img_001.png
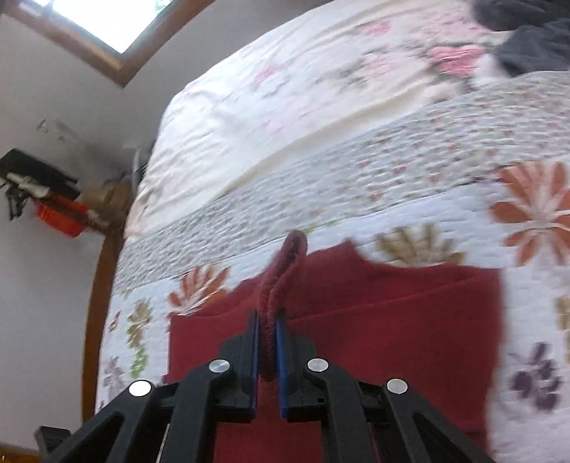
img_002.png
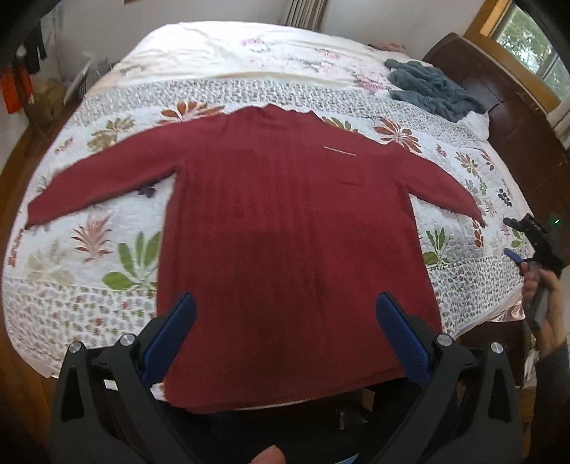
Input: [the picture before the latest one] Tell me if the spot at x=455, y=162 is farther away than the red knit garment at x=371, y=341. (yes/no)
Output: yes
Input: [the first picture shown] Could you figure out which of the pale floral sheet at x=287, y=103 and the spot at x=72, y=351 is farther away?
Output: The spot at x=72, y=351 is the farther one.
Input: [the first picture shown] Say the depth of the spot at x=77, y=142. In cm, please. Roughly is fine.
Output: 177 centimetres.
